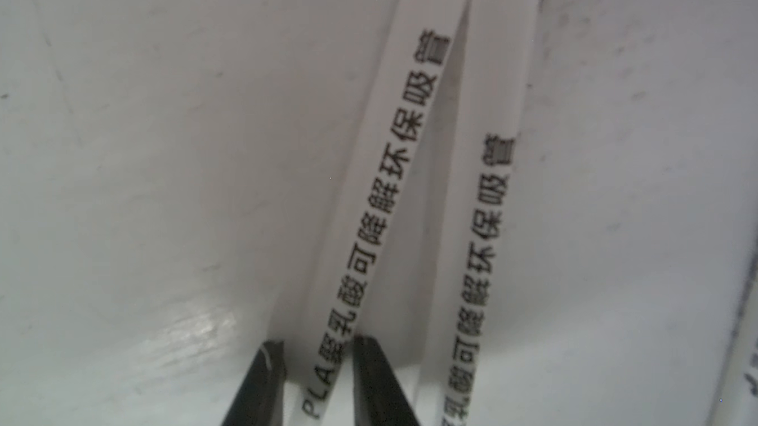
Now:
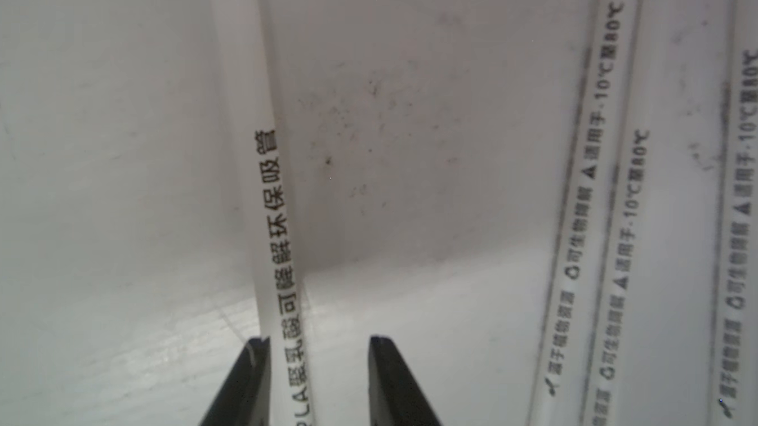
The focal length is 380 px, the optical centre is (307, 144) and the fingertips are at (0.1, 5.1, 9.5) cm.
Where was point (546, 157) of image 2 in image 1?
out of view
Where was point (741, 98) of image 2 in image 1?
out of view
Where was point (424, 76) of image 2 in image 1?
out of view
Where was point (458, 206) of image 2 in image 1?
[641, 157]
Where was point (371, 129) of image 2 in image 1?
[533, 57]
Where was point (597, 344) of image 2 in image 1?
out of view
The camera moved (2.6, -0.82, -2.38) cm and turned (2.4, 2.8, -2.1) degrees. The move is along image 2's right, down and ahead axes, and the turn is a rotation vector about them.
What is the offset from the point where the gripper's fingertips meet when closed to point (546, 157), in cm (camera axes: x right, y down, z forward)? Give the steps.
Match in image 1: out of view, so can't triangulate
Depth by eye ≈ 11.0 cm
Right of the camera = (x - centre x) · depth / focal length = (546 - 307) · 11.0 / 380 = 6.9 cm
Down from the camera = (y - centre y) · depth / focal length = (157 - 144) · 11.0 / 380 = 0.4 cm
From the fingertips = (right, down, depth) - fingertips = (6.9, 0.4, 11.0) - (0.1, 5.1, 9.5) = (6.8, -4.7, 1.5) cm
Would closing now pinch that exact spot? no
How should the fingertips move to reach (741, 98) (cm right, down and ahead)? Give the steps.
Match in image 1: out of view, so can't triangulate
Depth by eye ≈ 10.8 cm
Right of the camera = (x - centre x) · depth / focal length = (741 - 307) · 10.8 / 380 = 12.3 cm
Down from the camera = (y - centre y) · depth / focal length = (98 - 144) · 10.8 / 380 = -1.3 cm
From the fingertips = (right, down, depth) - fingertips = (12.3, -1.3, 10.8) - (0.1, 5.1, 9.5) = (12.2, -6.4, 1.3) cm
Would closing now pinch that exact spot? no
